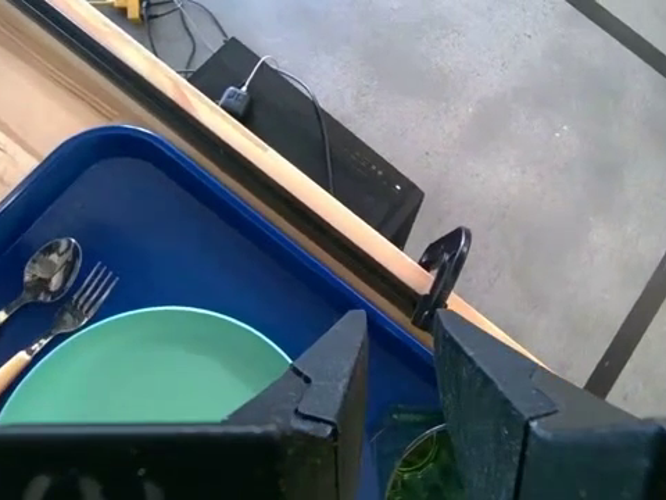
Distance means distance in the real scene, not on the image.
the spot at (190,297) distance from the spot at (189,284) = 0.5 inches.
lens-to-spot at (189,284) distance = 15.9 inches.
the spot at (110,439) camera distance = 1.4 inches.
